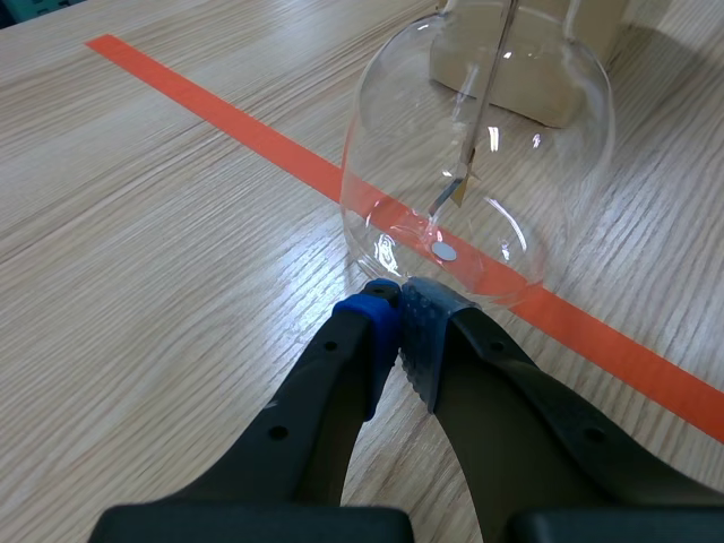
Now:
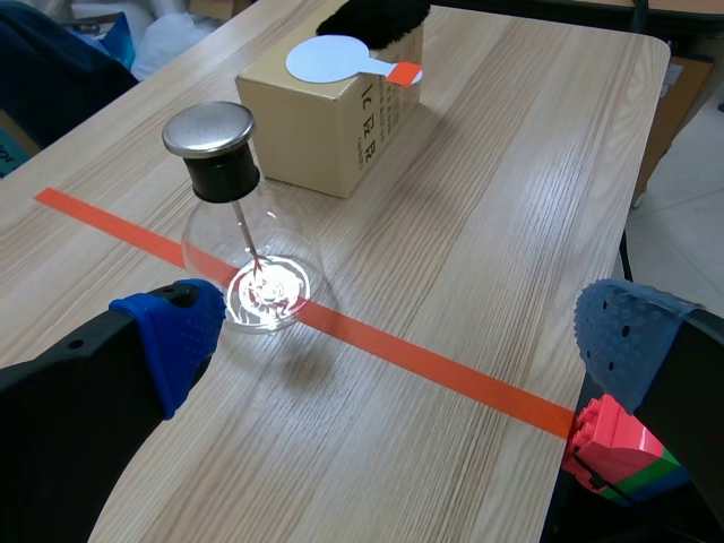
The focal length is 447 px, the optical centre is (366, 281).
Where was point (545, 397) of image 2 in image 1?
out of view
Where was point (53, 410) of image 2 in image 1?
on the gripper
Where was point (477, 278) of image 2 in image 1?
out of view
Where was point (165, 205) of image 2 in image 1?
[277, 86]
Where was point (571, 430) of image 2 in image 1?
out of view
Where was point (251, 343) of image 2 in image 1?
hidden
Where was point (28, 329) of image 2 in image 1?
[31, 220]
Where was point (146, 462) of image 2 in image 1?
hidden
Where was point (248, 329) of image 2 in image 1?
hidden
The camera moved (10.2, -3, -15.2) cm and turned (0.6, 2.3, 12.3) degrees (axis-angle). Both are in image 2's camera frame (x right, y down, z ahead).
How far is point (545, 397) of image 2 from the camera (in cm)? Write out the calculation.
Match in image 1: out of view, so can't triangulate
Estimated depth ~ 29.1 cm
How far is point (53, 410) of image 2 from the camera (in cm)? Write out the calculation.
Match in image 1: it moves with the camera, so can't triangulate
Estimated depth ~ 6.6 cm
